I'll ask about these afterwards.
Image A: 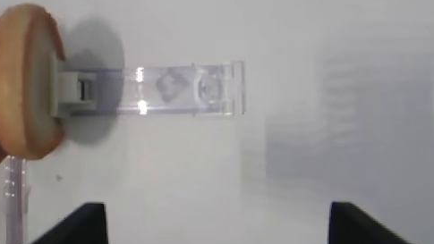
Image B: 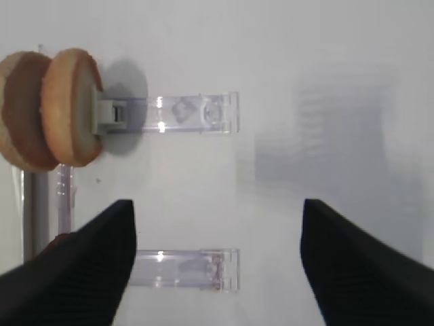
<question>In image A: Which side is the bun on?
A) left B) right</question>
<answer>A) left</answer>
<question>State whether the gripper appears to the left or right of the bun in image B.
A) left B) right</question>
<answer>B) right</answer>
